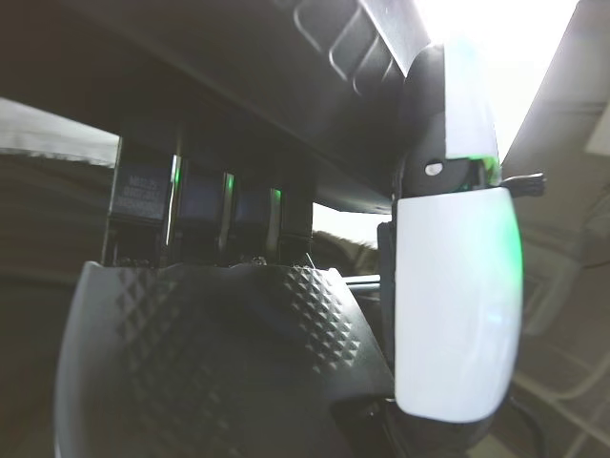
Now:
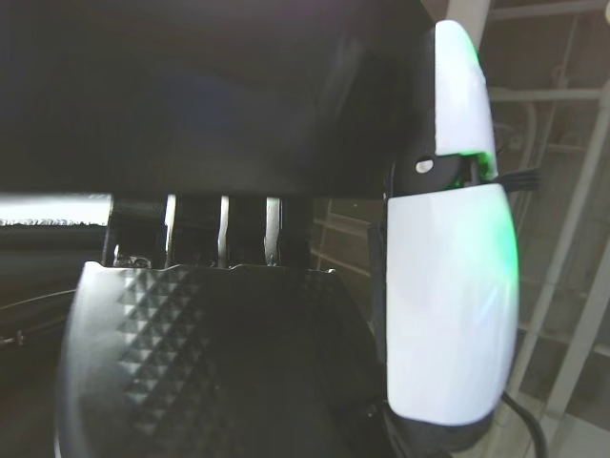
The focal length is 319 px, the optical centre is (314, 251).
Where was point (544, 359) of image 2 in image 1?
out of view
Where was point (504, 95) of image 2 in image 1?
out of view
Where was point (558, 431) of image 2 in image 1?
out of view
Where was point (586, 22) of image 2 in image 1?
out of view
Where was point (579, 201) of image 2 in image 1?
out of view
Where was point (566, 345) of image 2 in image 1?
out of view
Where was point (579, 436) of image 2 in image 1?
out of view
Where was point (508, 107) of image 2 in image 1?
out of view
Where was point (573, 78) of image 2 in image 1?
out of view
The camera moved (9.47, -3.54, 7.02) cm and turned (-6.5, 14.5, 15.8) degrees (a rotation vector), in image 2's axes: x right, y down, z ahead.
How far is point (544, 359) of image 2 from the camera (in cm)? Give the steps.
In image 1: out of view, so can't triangulate
Depth by eye ≈ 193.6 cm
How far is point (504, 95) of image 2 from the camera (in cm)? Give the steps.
In image 1: out of view, so can't triangulate
Depth by eye ≈ 198.4 cm
